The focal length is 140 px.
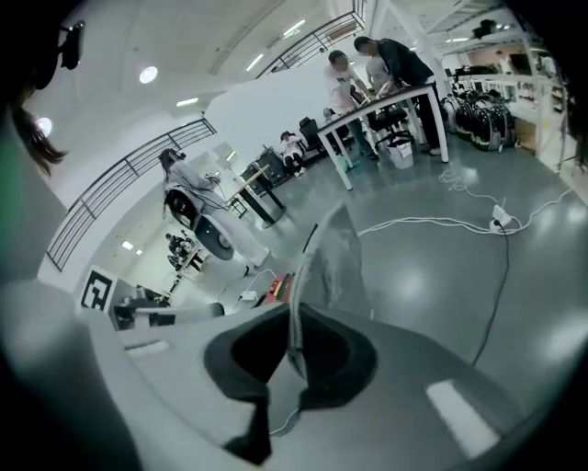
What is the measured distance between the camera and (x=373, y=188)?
130.0 centimetres

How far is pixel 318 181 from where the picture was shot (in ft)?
7.66

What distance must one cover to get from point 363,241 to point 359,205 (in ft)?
1.50

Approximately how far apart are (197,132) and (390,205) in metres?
5.66

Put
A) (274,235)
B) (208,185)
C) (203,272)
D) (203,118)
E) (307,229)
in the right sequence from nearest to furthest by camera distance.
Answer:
(208,185) → (307,229) → (274,235) → (203,272) → (203,118)

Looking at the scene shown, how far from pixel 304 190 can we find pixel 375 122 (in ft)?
5.26

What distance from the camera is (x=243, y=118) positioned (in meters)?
3.34

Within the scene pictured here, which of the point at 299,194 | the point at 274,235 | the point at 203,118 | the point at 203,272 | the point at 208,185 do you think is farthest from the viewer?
the point at 203,118

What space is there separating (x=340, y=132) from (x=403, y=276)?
336.5 centimetres

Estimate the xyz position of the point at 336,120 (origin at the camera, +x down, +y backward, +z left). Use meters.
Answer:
(-1.042, -1.035, -0.376)

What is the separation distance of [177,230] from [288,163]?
4887 mm

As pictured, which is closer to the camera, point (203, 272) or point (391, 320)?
point (391, 320)

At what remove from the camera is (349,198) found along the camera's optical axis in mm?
1435

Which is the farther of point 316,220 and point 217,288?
point 217,288

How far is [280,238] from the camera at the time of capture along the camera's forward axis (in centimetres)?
174.8

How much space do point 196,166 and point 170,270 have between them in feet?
13.40

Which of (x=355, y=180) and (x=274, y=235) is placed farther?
(x=274, y=235)

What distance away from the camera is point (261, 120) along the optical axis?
129.86 inches

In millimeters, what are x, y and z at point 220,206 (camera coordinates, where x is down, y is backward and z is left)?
(-269, -1214, 708)

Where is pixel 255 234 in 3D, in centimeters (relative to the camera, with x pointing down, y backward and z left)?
(-1.3, -239.4, 70.0)

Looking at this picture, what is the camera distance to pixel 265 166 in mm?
1873

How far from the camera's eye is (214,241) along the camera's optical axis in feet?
3.95

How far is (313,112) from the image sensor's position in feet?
9.54
